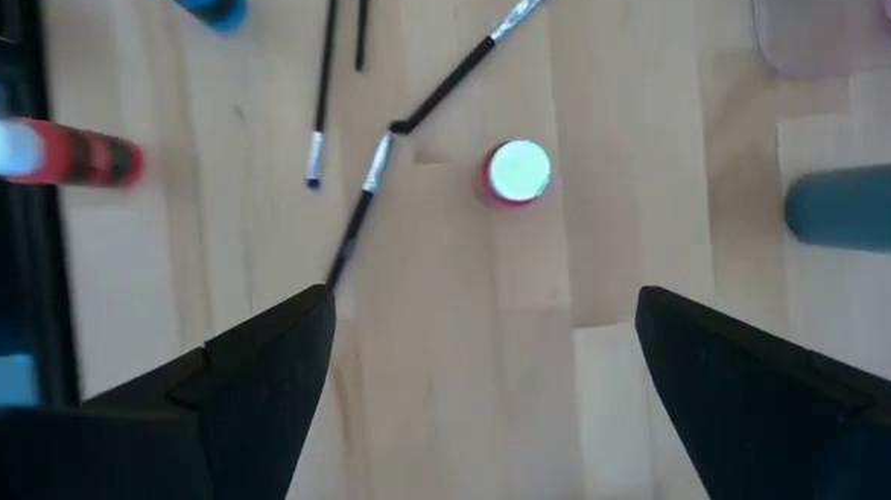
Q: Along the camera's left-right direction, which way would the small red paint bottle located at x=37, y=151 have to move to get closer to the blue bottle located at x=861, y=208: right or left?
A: Right.
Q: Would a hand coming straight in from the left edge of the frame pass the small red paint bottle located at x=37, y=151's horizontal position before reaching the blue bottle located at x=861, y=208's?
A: Yes.
